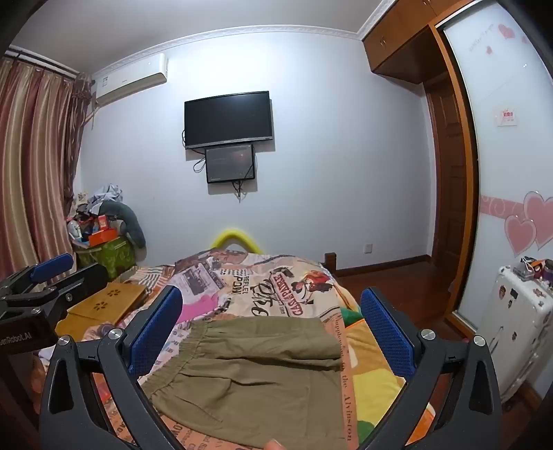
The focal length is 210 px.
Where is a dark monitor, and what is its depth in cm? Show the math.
Location: (231, 163)
Edges: (205, 165), (254, 161)
Apparent size = sqrt((254 - 205)**2 + (165 - 161)**2) = 49 px
Real size ~ 39.6 cm
Distance from the camera = focal length * real size / apparent size = 210 * 39.6 / 49 = 169.7 cm
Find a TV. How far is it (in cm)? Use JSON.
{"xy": [235, 117], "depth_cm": 155.4}
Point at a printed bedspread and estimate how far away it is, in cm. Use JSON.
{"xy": [217, 281], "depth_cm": 89.1}
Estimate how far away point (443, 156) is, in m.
1.533
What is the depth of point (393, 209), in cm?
186.3
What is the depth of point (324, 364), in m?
0.388
